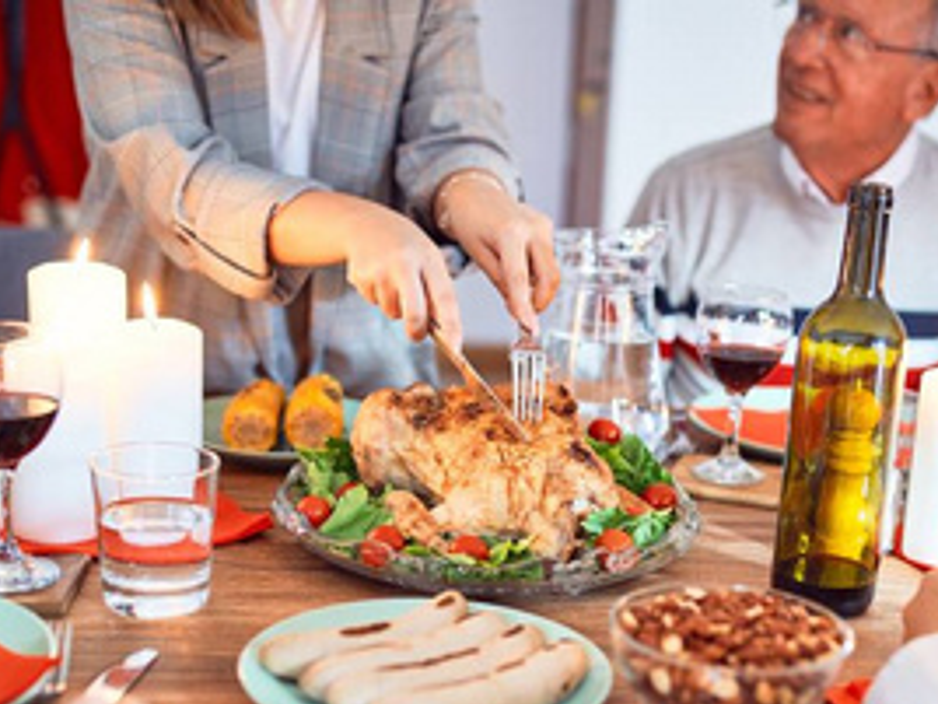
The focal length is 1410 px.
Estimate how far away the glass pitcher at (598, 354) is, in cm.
192.1
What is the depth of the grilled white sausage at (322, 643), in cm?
115.6
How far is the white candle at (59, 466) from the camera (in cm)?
146.5
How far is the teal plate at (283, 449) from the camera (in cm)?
180.5
